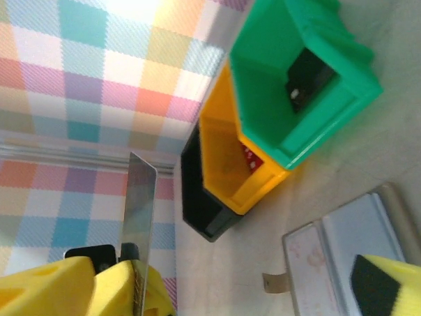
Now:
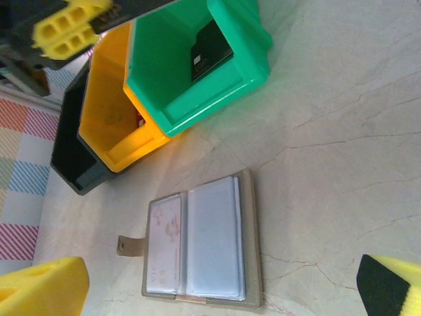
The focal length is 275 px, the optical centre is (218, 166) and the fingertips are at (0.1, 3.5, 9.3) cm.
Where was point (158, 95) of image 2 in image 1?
[271, 135]
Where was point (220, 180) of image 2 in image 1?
[357, 200]
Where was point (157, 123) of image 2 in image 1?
[276, 160]
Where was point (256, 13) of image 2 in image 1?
[346, 33]
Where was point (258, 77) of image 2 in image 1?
[374, 90]
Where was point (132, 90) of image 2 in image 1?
[247, 136]
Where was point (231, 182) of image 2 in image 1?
[371, 199]
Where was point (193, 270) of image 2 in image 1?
[353, 298]
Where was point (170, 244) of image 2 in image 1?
[317, 274]
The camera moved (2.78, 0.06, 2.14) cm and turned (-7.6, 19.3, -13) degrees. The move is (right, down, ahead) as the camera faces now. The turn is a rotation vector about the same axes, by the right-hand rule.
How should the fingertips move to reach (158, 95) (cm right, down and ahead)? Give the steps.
Match in image 1: (271, 135)
Lens distortion: small
Corrected for the turn = (271, 135) rotated by (7.6, -19.3, 13) degrees = (188, 100)
Parallax in x = 188 - 158 = 30 px
Pixels from centre = 188 - 218 = -30 px
Depth = (focal length · move right - pixels from centre · move ahead) / parallax = (275 · 2.78 - (-30) · 2.14) / 30 = (764.5 - (-64.2)) / 30 = 828.7 / 30 = 27.6 cm
Right of the camera = (x - centre x) · depth / focal length = (158 - 218) · 27.6 / 275 = -6.0 cm
Down from the camera = (y - centre y) · depth / focal length = (95 - 166) · 27.6 / 275 = -7.1 cm
Offset = (right, down, depth) - fingertips = (-6.0, -7.1, 27.6) - (0.1, 3.5, 9.3) = (-6.1, -10.6, 18.3) cm
Between the fingers? no
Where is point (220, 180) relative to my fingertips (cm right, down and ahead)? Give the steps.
Match in image 1: (357, 200)
Lens distortion: small
Corrected for the turn = (357, 200) rotated by (7.6, -19.3, 13) degrees = (248, 179)
Parallax in x = 248 - 220 = 28 px
Pixels from centre = 248 - 218 = 30 px
Depth = (focal length · move right - pixels from centre · move ahead) / parallax = (275 · 2.78 - 30 · 2.14) / 28 = (764.5 - 64.2) / 28 = 700.3 / 28 = 25.0 cm
Right of the camera = (x - centre x) · depth / focal length = (220 - 218) · 25.0 / 275 = 0.2 cm
Down from the camera = (y - centre y) · depth / focal length = (180 - 166) · 25.0 / 275 = 1.3 cm
Offset = (right, down, depth) - fingertips = (0.2, 1.3, 25.0) - (0.1, 3.5, 9.3) = (0.1, -2.2, 15.7) cm
Between the fingers? no
